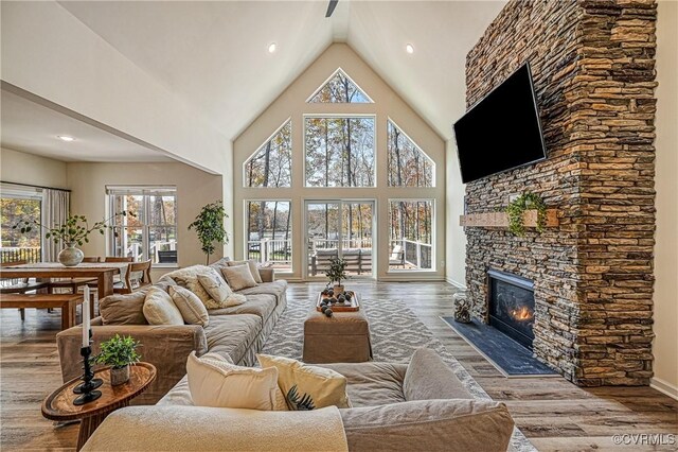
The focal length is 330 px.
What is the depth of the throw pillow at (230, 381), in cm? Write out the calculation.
Endpoints: (187, 379), (278, 385)
Real size ≈ 35.1 cm
Apparent size = √((278 − 187)² + (385 − 379)²) = 91 px
Distance = focal length × real size ÷ apparent size = 330 × 35.1 ÷ 91 = 127.3 cm
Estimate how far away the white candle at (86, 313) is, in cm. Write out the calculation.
Endpoints: (86, 287), (86, 346)
Real size ≈ 30.8 cm
Apparent size = 346 − 287 = 59 px
Distance = focal length × real size ÷ apparent size = 330 × 30.8 ÷ 59 = 172.3 cm
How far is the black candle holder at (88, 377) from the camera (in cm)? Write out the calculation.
Endpoints: (91, 329), (79, 405)
Real size ≈ 39.1 cm
Apparent size = √((91 − 79)² + (405 − 329)²) = 77 px
Distance = focal length × real size ÷ apparent size = 330 × 39.1 ÷ 77 = 167.6 cm
